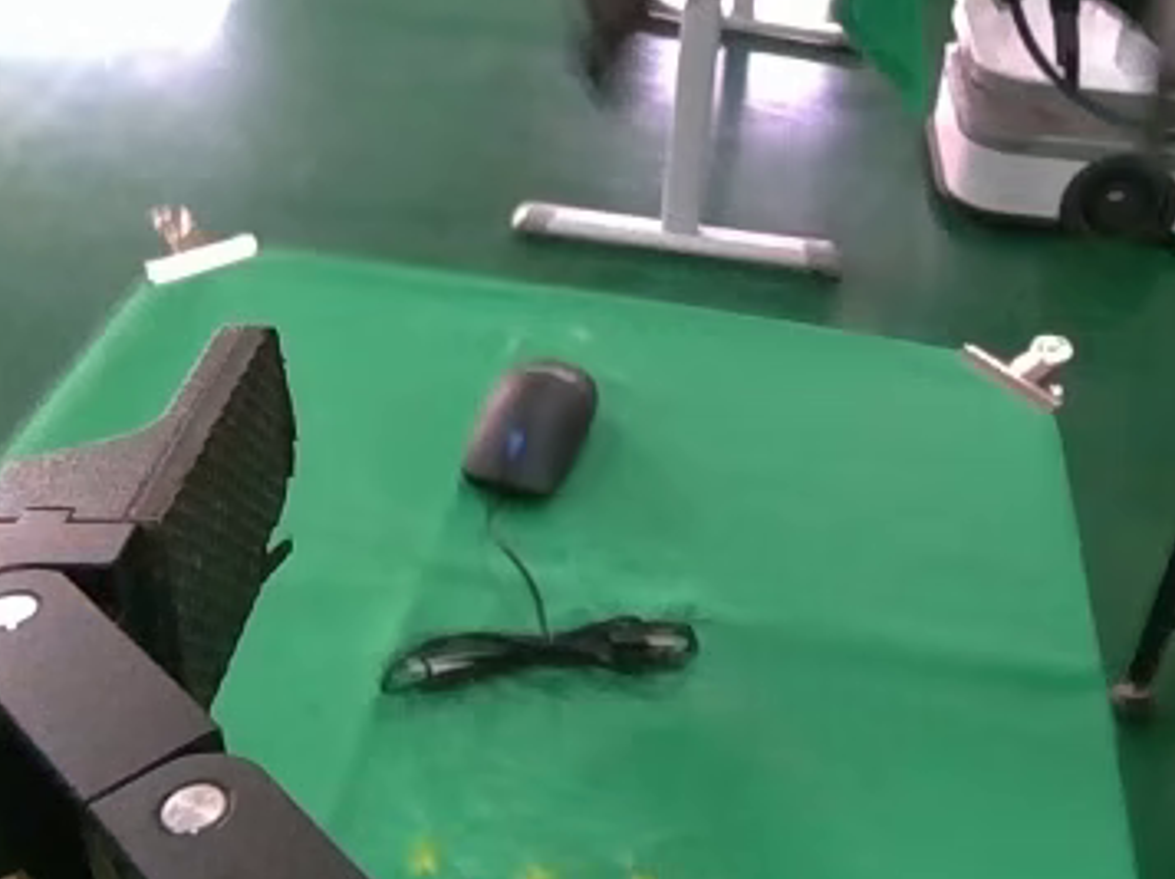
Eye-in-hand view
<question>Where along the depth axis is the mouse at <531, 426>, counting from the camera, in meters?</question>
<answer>0.683 meters</answer>
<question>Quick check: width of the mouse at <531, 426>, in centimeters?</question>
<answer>5.1 centimeters</answer>
